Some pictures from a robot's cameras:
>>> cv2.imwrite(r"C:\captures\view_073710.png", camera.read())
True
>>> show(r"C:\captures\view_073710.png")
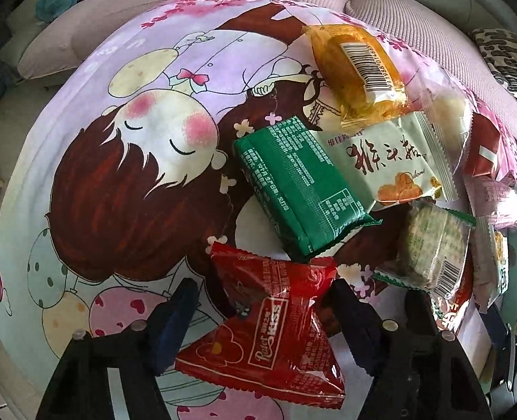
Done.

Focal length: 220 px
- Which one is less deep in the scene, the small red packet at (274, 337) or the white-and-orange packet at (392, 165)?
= small red packet
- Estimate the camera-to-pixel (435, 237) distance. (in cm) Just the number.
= 10.1
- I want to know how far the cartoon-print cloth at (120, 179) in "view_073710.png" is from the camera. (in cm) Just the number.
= 12.3
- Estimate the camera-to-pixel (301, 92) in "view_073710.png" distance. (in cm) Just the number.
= 14.4
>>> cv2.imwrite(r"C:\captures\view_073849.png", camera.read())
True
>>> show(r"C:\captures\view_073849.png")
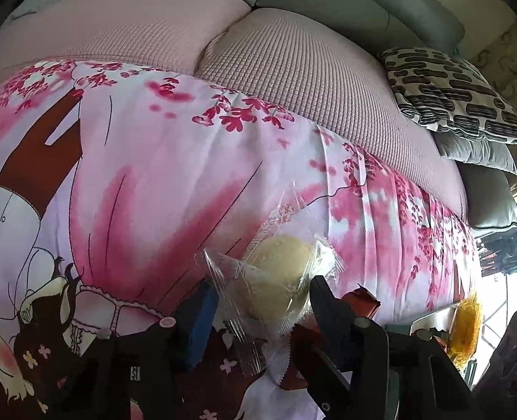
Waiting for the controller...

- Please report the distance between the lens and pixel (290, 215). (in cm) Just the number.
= 16.7
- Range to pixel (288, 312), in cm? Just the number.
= 9.8
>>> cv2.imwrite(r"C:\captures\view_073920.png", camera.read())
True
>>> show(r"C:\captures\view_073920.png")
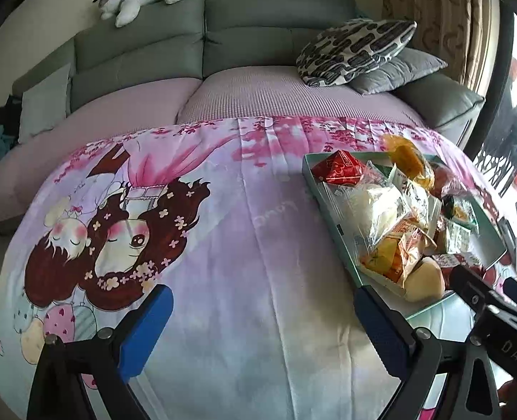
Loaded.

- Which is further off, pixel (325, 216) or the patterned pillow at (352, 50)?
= patterned pillow at (352, 50)
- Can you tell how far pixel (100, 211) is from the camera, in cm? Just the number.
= 25.8
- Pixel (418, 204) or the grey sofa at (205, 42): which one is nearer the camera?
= pixel (418, 204)
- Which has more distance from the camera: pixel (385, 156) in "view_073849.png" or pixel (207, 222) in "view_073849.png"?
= pixel (385, 156) in "view_073849.png"
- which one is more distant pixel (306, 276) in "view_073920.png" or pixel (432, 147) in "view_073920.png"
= pixel (432, 147) in "view_073920.png"
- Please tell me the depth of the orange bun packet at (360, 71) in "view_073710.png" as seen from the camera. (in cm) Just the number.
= 11.2
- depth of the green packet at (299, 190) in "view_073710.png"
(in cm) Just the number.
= 10.4
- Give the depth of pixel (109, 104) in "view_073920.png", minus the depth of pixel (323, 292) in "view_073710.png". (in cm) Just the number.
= 54.7
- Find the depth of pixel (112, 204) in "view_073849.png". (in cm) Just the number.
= 11.7
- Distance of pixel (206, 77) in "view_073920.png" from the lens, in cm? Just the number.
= 85.8
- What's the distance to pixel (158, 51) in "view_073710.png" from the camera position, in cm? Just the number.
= 15.1
